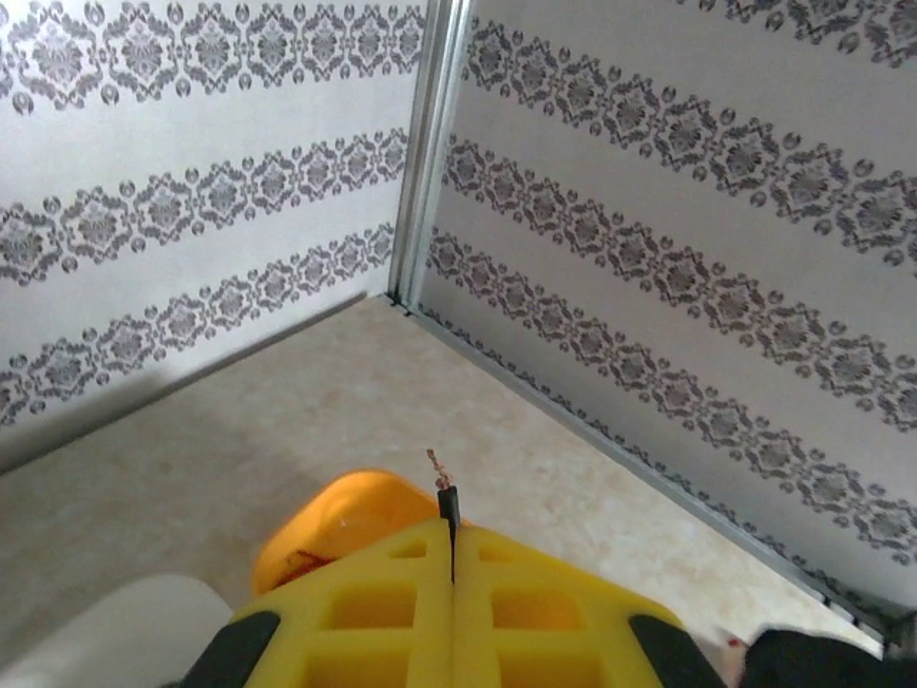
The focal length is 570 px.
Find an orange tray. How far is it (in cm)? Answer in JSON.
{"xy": [361, 508], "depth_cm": 52.0}
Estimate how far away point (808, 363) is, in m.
0.551
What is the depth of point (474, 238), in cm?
76.1
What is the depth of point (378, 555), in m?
0.079
